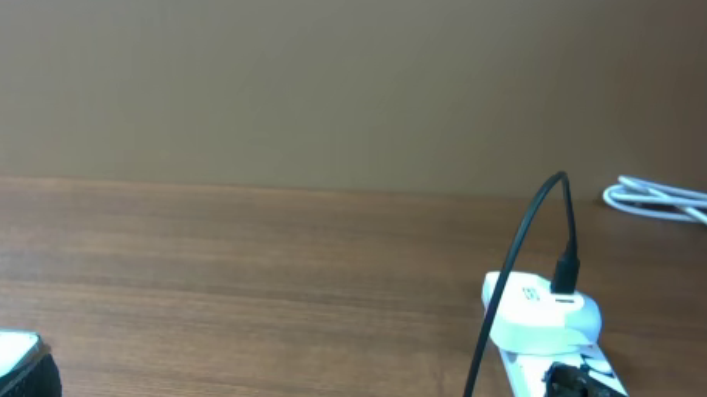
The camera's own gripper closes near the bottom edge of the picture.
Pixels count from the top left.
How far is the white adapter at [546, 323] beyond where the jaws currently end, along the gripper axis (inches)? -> 7.5 in
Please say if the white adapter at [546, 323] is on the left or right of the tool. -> Right
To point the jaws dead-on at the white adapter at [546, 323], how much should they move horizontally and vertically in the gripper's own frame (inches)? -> 6.2 in to the right and 5.2 in down
